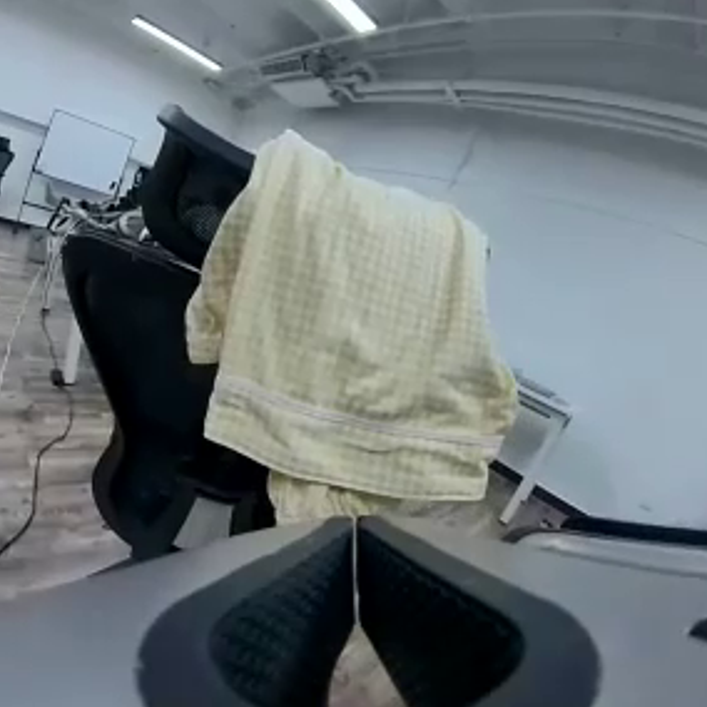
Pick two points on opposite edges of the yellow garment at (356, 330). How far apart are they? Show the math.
Actual size ≈ 18.4 cm
Opposite edges: (184, 322), (493, 338)
Size in pixels = √((493 - 184)² + (338 - 322)²) = 309 px
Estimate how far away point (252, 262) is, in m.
0.192
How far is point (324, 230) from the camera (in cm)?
19.4
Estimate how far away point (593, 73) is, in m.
2.282
